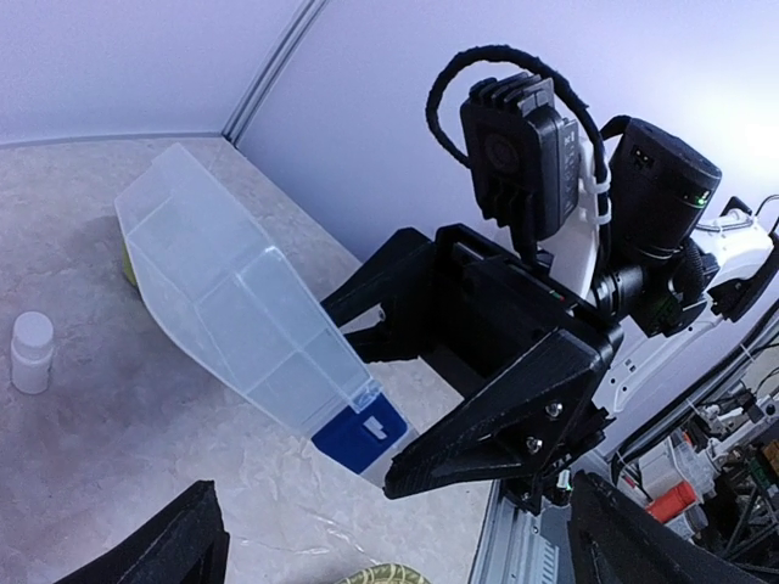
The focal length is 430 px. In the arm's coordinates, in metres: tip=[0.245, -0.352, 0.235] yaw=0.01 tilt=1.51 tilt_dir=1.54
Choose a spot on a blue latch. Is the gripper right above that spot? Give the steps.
Blue latch: at (359, 432)
Where the gripper would land: below the picture
Offset right in the picture ≈ -0.014 m
Offset up in the picture ≈ 0.014 m
Picture right, in the arm's axes = (cos(yaw), sin(yaw)) = (cos(0.01), sin(0.01)) = (1.000, 0.010)
Picture up, in the arm's axes = (-sin(yaw), cos(yaw)) = (-0.010, 1.000)
Move = offset right × picture right + offset up × picture up = -0.014 × (1.000, 0.010) + 0.014 × (-0.010, 1.000) = (-0.014, 0.014) m
New position = tip + move = (0.245, -0.352) + (-0.014, 0.014) = (0.231, -0.338) m
Distance to move = √((-0.014)² + 0.014²) = 0.01980 m
Lined up (within 0.02 m)? 0.01980 < 0.02, so yes
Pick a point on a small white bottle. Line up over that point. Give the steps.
Small white bottle: at (31, 351)
Where the gripper would land: below the picture
Offset right in the picture ≈ -0.163 m
Offset up in the picture ≈ 0.105 m
Picture right, in the arm's axes = (cos(yaw), sin(yaw)) = (cos(0.01), sin(0.01)) = (1.000, 0.010)
Picture up, in the arm's axes = (-sin(yaw), cos(yaw)) = (-0.010, 1.000)
Move = offset right × picture right + offset up × picture up = -0.163 × (1.000, 0.010) + 0.105 × (-0.010, 1.000) = (-0.164, 0.103) m
New position = tip + move = (0.245, -0.352) + (-0.164, 0.103) = (0.081, -0.249) m
Distance to move = √((-0.164)² + 0.103²) = 0.194 m
Lined up already (within 0.02 m)? 0.194 ≥ 0.02, so no
